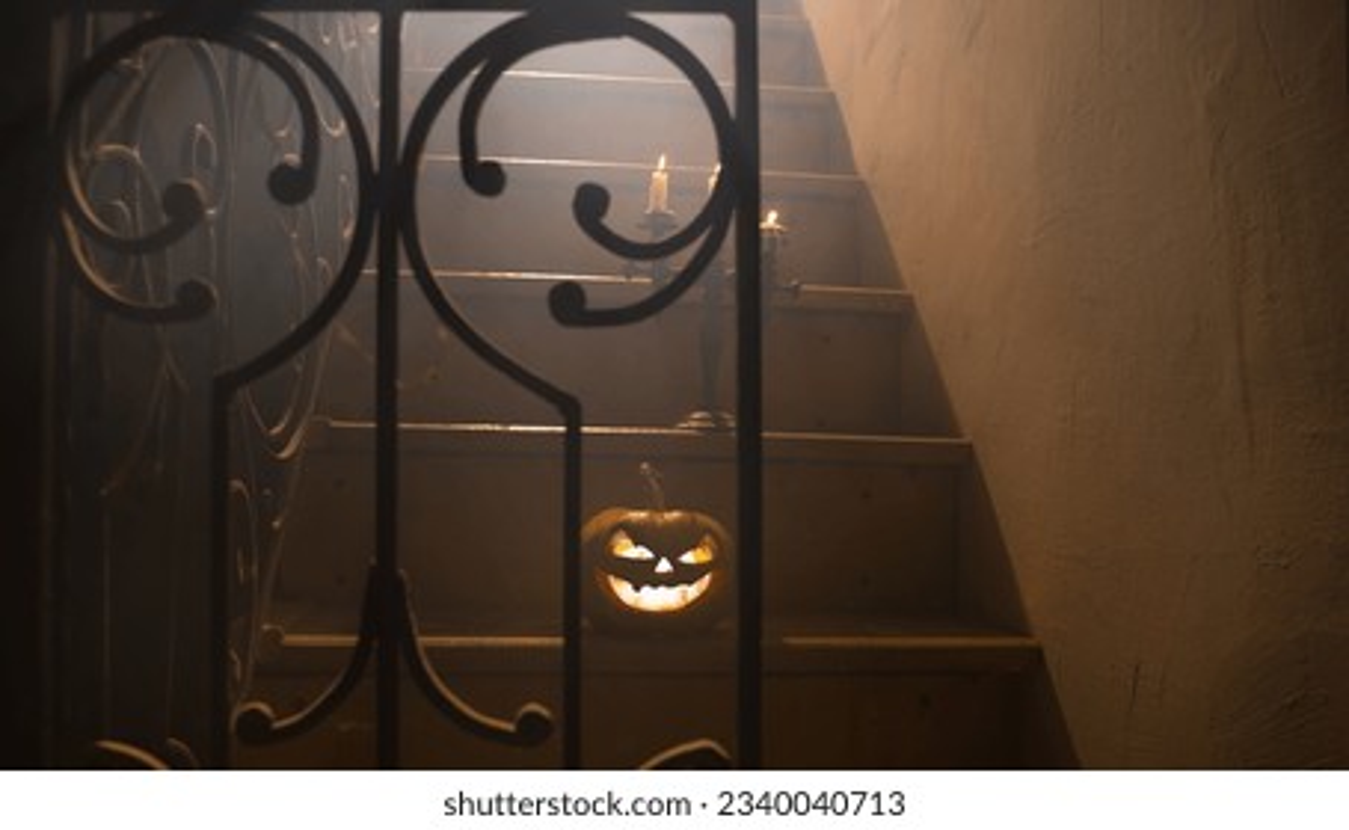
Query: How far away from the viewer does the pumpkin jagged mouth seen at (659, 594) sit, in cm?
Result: Depth: 170.1 cm.
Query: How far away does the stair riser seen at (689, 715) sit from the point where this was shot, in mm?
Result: The camera is 1606 mm from the stair riser seen at (689, 715).
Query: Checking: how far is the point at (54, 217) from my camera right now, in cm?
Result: Close to 100.8 cm.
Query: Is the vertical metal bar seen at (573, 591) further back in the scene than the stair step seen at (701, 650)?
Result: no
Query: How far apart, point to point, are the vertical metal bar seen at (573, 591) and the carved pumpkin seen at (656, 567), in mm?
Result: Looks like 616 mm.
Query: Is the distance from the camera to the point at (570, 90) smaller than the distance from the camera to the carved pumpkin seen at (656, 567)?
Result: no
